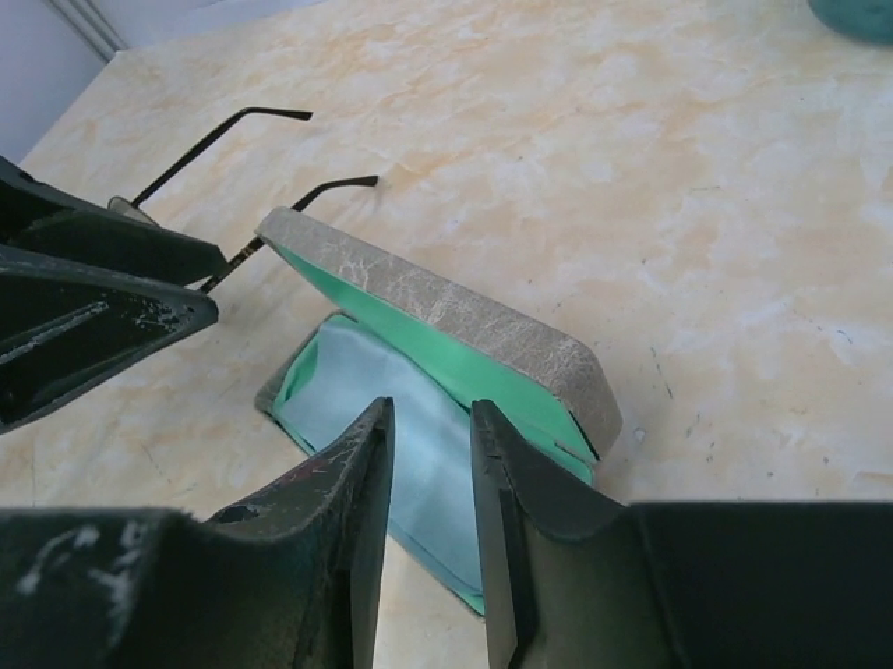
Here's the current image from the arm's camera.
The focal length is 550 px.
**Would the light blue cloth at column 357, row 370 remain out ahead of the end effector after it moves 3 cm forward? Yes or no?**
yes

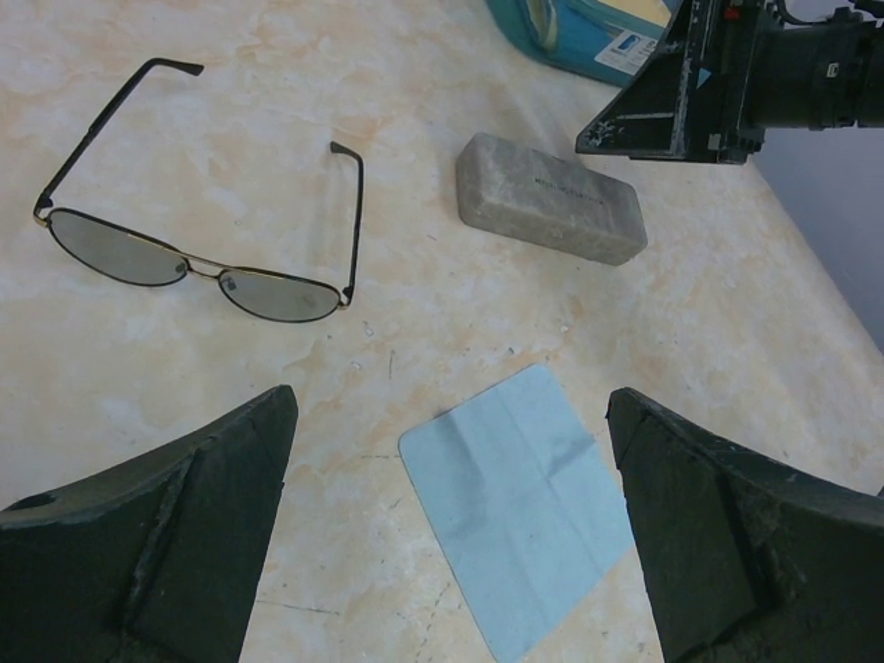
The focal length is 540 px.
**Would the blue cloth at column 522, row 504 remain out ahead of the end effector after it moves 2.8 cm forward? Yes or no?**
yes

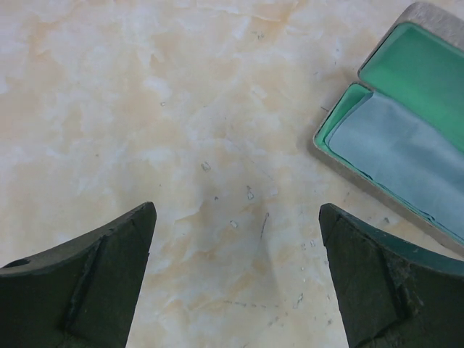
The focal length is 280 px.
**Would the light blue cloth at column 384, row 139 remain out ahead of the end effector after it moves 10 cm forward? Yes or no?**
no

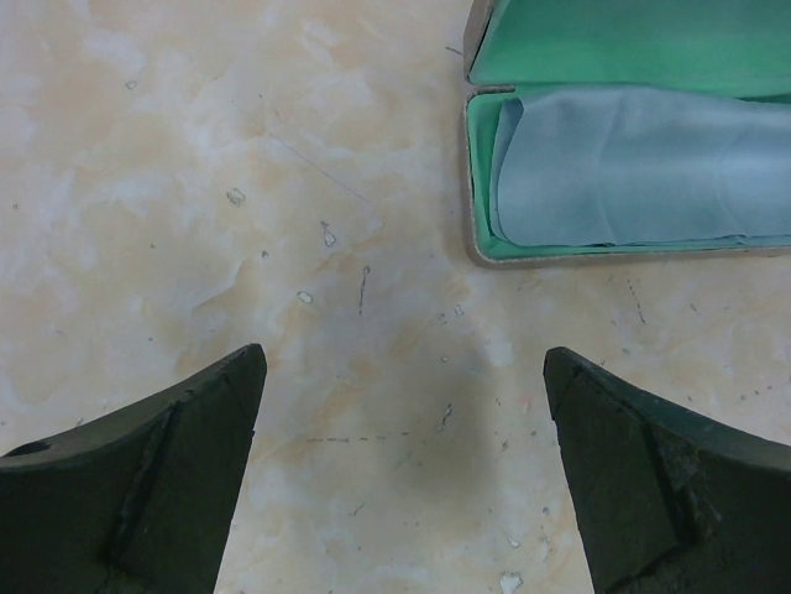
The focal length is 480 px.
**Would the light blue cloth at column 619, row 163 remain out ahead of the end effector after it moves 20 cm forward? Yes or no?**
no

